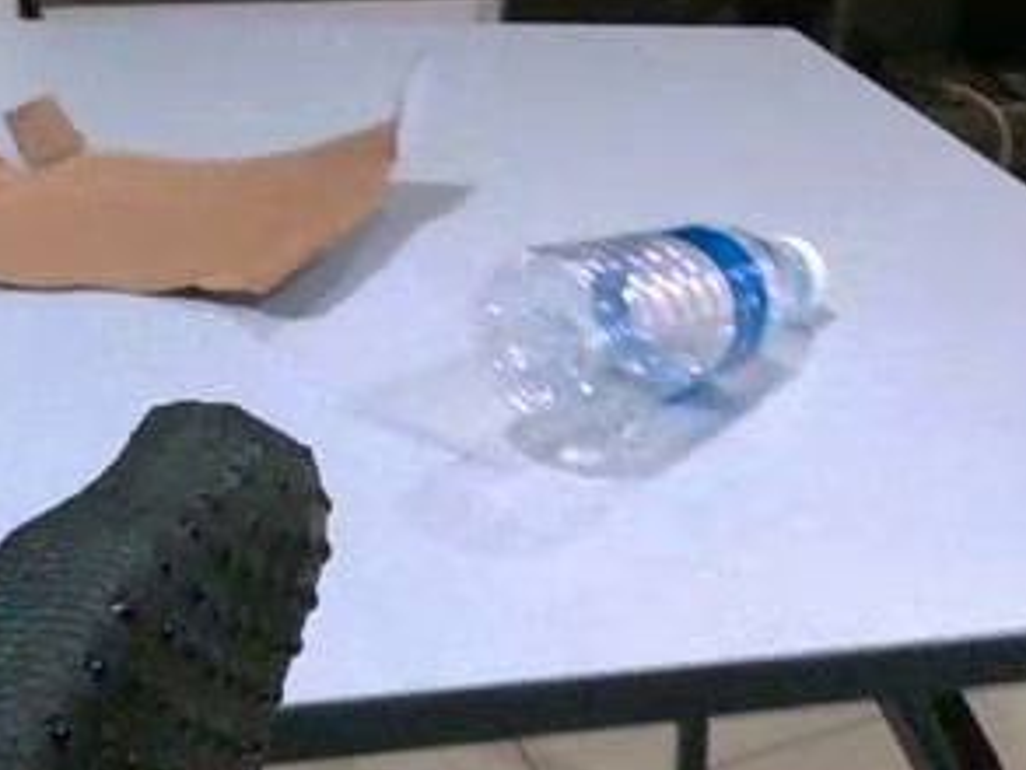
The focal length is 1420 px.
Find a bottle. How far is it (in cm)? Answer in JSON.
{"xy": [614, 327], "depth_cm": 43.9}
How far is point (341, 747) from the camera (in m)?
0.319
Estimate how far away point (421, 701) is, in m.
0.320
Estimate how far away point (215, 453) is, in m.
0.087
